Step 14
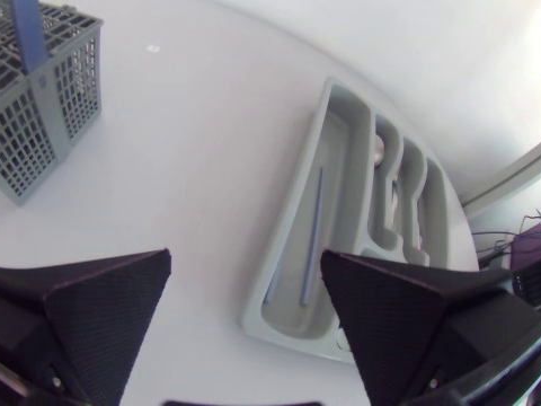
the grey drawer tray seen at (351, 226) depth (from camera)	26.8 cm
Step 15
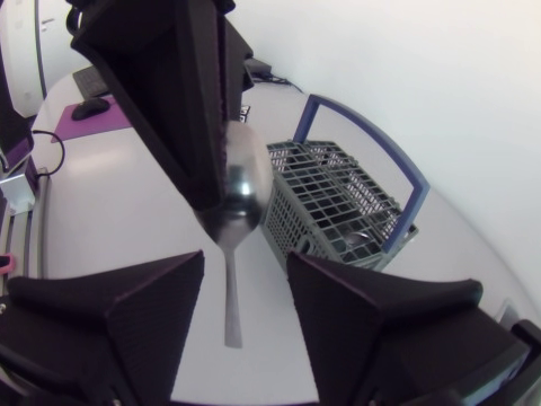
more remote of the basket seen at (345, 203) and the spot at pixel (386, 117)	the spot at pixel (386, 117)
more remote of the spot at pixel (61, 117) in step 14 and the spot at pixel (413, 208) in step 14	the spot at pixel (413, 208) in step 14
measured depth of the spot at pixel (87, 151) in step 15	46.6 cm
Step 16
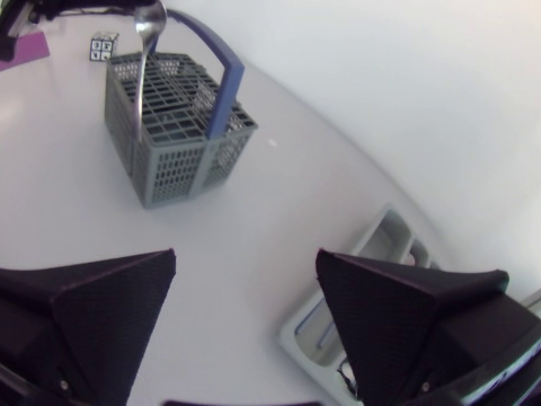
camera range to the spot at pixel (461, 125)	50.7 cm
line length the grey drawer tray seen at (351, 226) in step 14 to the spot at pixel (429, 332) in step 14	22.9 cm
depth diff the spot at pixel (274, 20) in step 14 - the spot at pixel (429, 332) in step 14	43.7 cm
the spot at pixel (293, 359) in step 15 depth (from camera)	27.2 cm
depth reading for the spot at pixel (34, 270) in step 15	23.0 cm
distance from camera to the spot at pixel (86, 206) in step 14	18.8 cm
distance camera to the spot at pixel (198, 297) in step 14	20.6 cm
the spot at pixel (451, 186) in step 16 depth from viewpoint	59.6 cm
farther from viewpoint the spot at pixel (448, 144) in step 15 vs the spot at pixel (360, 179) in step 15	the spot at pixel (448, 144) in step 15
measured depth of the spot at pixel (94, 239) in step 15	32.3 cm
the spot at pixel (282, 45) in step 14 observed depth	45.0 cm
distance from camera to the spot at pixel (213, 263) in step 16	31.5 cm
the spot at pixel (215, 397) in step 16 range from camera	21.6 cm
